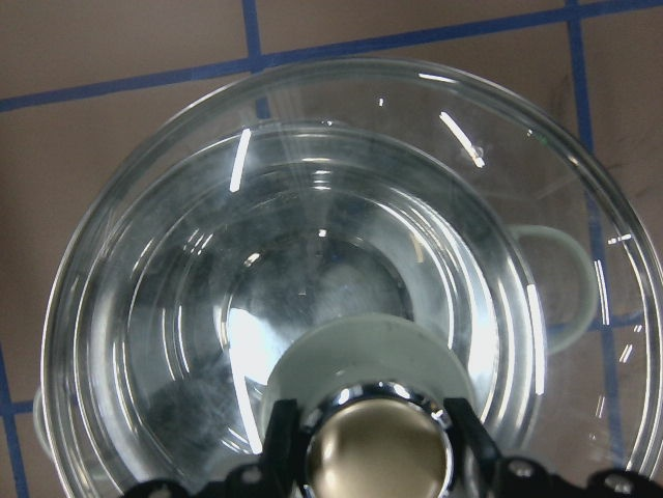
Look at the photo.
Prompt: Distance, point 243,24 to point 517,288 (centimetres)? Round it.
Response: Looks like 27 centimetres.

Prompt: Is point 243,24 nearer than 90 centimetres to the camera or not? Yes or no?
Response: yes

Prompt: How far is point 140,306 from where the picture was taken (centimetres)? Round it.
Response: 23 centimetres.

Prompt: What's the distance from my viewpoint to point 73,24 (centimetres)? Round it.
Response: Maybe 35 centimetres.

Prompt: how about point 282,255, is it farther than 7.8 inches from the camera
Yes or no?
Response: yes

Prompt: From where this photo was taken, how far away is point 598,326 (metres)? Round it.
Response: Its depth is about 0.36 metres.

